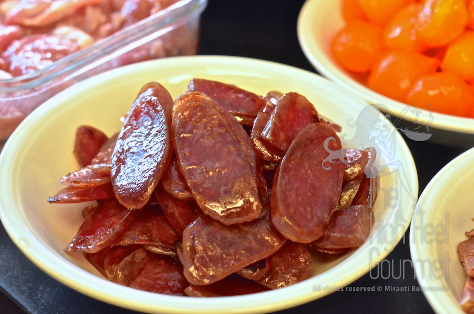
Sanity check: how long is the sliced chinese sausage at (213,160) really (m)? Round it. 0.05
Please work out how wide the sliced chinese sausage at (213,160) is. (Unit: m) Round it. 0.02
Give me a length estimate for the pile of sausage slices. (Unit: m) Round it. 0.12
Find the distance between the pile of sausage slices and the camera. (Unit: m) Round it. 0.21
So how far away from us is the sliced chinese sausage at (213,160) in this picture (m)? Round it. 0.21
